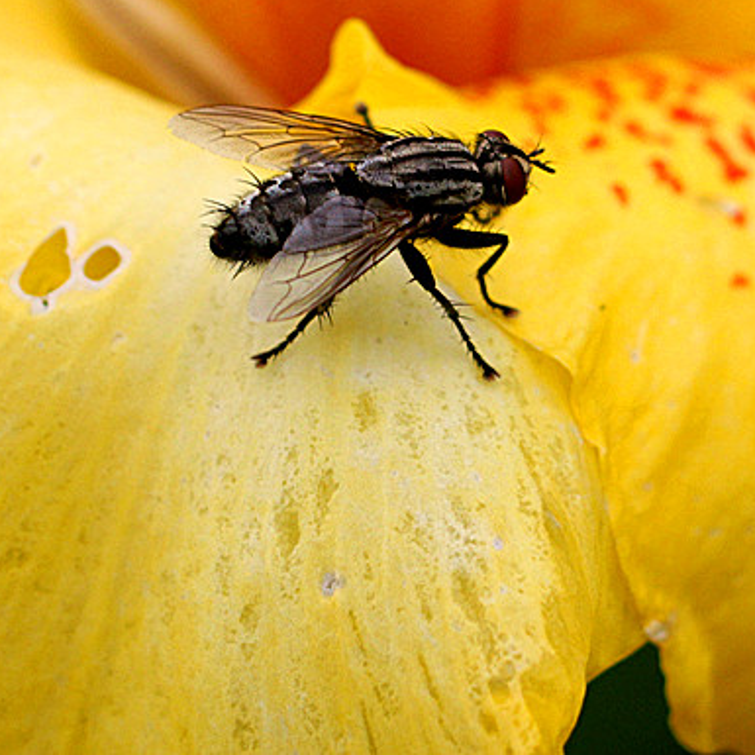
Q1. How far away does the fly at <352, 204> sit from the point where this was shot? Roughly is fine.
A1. The camera sees the fly at <352, 204> at a depth of 7cm.

